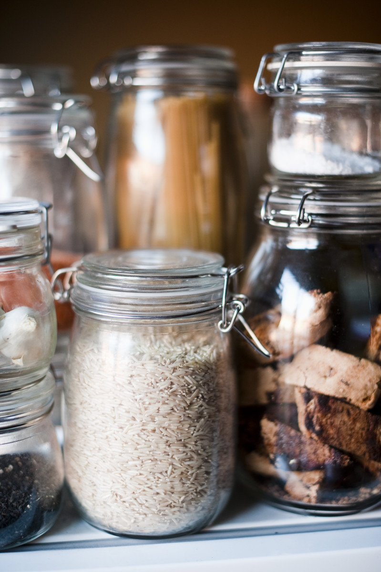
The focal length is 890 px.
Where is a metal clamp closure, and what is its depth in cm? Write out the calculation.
Pixel: (236, 314)
Edges: (226, 269), (265, 356)
Apparent size = sqrt((265 - 226)**2 + (356 - 269)**2) = 95 px
Physical size ~ 6.1 cm
Distance from the camera = focal length * physical size / apparent size = 890 * 6.1 / 95 = 57.1 cm
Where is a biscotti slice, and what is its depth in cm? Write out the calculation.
Pixel: (299, 449)
Edges: (261, 434), (349, 466)
Apparent size = sqrt((349 - 261)**2 + (466 - 434)**2) = 94 px
Physical size ~ 6.1 cm
Distance from the camera = focal length * physical size / apparent size = 890 * 6.1 / 94 = 57.8 cm
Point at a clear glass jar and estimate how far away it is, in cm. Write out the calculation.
Pixel: (150, 393)
Edges: (150, 251), (150, 535)
Apparent size = 535 - 251 = 284 px
Physical size ~ 17.6 cm
Distance from the camera = focal length * physical size / apparent size = 890 * 17.6 / 284 = 55.2 cm
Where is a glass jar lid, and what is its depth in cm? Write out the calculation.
Pixel: (149, 283)
Edges: (73, 286), (223, 280)
Apparent size = sqrt((223 - 73)**2 + (286 - 280)**2) = 150 px
Physical size ~ 9.4 cm
Distance from the camera = focal length * physical size / apparent size = 890 * 9.4 / 150 = 55.8 cm
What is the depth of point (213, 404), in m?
0.558
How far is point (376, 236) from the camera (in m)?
0.584
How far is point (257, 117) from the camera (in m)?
0.831
